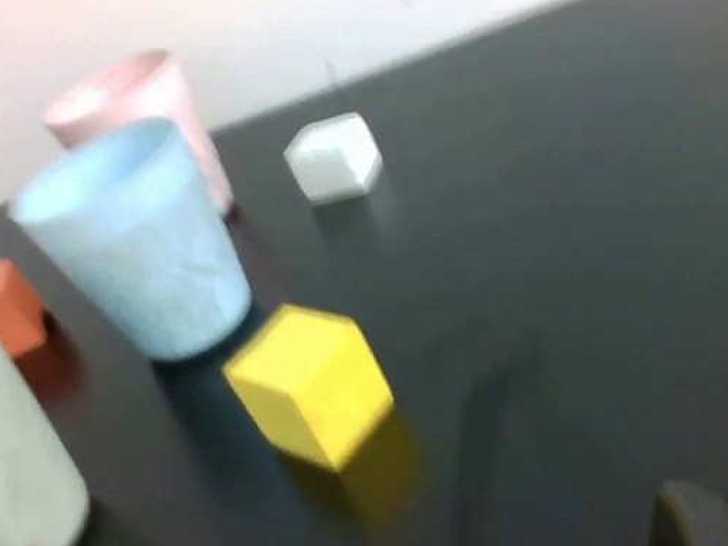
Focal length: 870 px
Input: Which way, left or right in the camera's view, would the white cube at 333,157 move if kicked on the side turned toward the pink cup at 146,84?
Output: right
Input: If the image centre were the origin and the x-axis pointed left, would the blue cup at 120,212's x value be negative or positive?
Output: positive
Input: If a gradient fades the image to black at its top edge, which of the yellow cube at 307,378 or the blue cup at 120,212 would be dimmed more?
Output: the blue cup
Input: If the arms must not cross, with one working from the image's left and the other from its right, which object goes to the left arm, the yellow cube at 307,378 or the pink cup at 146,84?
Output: the pink cup
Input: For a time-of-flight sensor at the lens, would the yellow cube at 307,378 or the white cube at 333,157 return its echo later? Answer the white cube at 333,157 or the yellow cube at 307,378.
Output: the white cube
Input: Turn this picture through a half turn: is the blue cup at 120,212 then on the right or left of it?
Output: right
